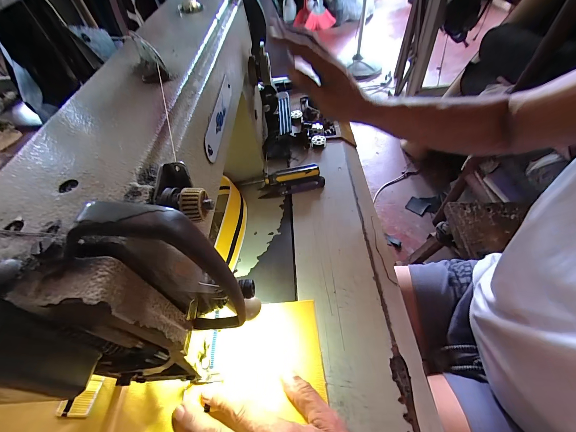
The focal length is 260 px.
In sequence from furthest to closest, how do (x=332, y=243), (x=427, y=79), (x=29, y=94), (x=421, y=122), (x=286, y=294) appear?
(x=427, y=79)
(x=29, y=94)
(x=421, y=122)
(x=332, y=243)
(x=286, y=294)

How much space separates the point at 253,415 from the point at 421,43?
1.950 metres

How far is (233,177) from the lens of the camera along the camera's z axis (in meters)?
0.401

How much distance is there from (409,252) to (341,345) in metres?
1.034

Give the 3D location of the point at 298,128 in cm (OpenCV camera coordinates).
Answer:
(2.0, -16.5, 49.0)

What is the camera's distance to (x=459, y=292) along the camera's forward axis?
0.426 meters

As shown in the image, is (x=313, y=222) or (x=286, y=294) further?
(x=313, y=222)

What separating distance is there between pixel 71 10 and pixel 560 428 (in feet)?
2.960

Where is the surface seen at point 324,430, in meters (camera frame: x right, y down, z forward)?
(0.027, 0.161, 0.195)

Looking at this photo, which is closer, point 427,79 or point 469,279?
point 469,279

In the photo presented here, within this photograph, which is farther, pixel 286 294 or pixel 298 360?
pixel 286 294

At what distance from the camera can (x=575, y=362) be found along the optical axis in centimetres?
22.1

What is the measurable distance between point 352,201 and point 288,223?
0.325 feet

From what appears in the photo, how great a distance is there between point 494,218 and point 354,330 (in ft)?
2.122

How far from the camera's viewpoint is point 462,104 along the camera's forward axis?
1.223 ft

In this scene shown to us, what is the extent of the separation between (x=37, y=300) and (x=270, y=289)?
23.7 cm

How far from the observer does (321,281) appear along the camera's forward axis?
300mm

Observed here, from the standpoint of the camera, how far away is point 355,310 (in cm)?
27.9

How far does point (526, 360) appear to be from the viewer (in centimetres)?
26.8

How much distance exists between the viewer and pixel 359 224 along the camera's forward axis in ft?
1.150

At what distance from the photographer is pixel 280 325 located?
27.6 centimetres

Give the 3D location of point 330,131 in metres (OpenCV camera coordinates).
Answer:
(0.079, -0.159, 0.484)

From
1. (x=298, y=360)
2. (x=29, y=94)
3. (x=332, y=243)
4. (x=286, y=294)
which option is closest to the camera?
(x=298, y=360)
